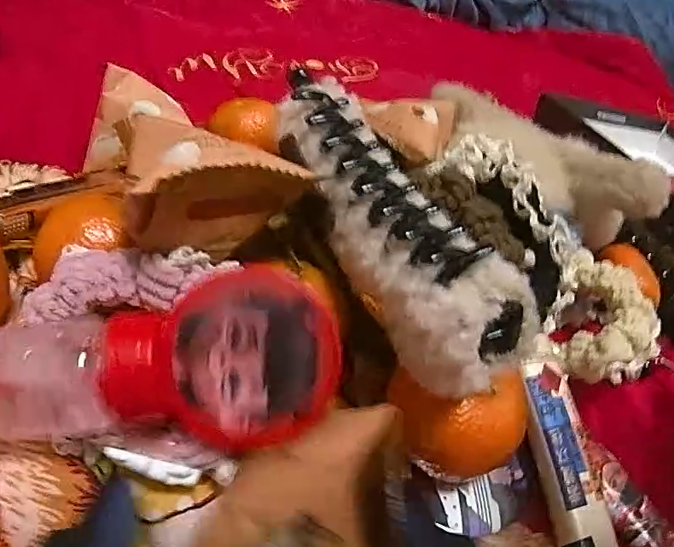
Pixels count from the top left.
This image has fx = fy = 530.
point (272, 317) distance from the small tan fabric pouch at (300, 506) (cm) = 4.2
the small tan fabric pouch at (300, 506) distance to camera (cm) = 10.7
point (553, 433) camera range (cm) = 14.1
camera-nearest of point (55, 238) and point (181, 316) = point (181, 316)
